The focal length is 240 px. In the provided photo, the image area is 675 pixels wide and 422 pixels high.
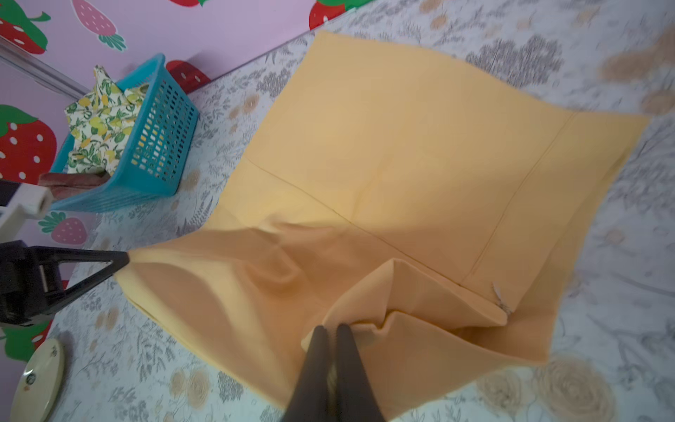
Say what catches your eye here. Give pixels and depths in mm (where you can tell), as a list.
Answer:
- plaid skirt [73,180]: 446 mm
- lemon-print skirt [102,124]: 483 mm
- cream disc [36,376]
- teal basket [164,146]: 431 mm

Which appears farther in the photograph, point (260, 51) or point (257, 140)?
point (260, 51)

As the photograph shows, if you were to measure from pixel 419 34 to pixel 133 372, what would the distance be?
600 millimetres

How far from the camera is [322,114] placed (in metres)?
0.332

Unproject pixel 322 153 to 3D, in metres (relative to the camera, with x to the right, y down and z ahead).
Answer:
(-0.015, -0.064, 0.309)

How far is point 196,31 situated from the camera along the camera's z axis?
1.586ft

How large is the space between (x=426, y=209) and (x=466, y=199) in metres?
0.034

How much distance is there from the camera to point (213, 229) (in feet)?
1.156

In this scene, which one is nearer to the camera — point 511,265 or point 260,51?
point 511,265

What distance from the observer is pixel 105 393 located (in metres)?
0.361

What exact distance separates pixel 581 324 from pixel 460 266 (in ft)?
0.261

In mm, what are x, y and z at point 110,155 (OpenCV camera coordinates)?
(-416, -87, 441)

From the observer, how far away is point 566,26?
0.754 ft

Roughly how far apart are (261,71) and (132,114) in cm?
27.7

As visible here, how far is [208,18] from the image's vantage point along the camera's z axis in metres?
0.459

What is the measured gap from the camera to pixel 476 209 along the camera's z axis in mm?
204

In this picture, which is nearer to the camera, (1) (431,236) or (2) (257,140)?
(1) (431,236)

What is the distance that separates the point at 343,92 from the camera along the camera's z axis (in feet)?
1.078
